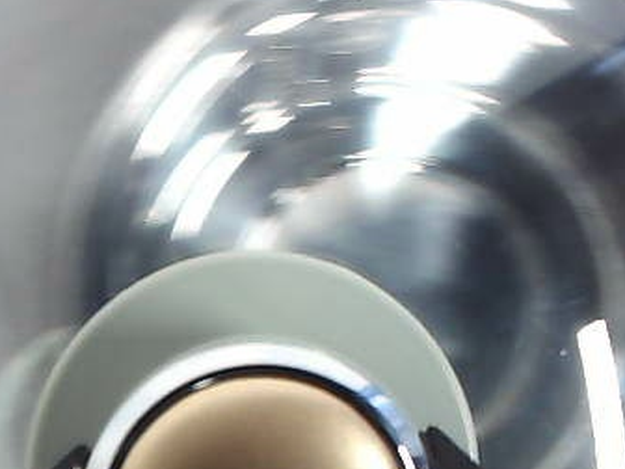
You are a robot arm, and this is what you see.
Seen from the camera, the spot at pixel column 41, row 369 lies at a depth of 0.300 m.
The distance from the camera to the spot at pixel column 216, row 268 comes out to 0.123 m.
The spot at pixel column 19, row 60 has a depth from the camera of 0.435 m.
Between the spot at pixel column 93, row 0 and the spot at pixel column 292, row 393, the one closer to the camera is the spot at pixel column 292, row 393.
